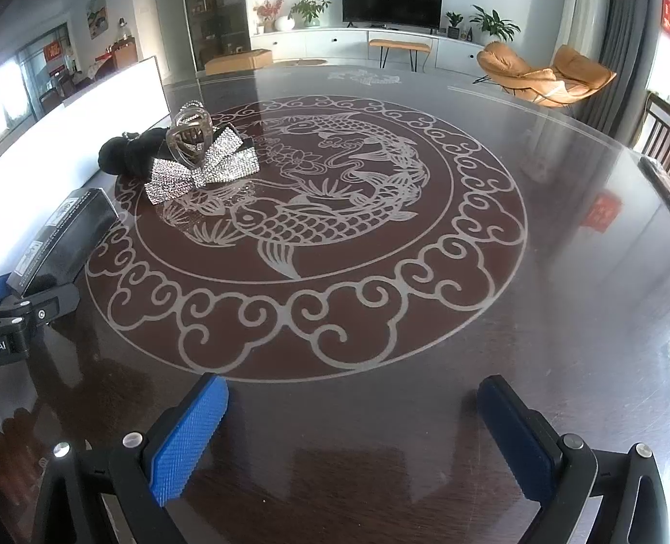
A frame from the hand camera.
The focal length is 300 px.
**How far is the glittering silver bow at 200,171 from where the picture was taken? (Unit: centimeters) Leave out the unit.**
19.2

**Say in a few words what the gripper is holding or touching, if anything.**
Nothing; the gripper is empty.

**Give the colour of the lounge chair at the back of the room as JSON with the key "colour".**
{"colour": "tan"}

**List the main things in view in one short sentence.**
There is a dark glossy table with a fish design, a sparkly bow hair accessory, a dark box, a white panel, gripper fingers, a lounge chair, a bench, potted plants, a white cabinet and a TV.

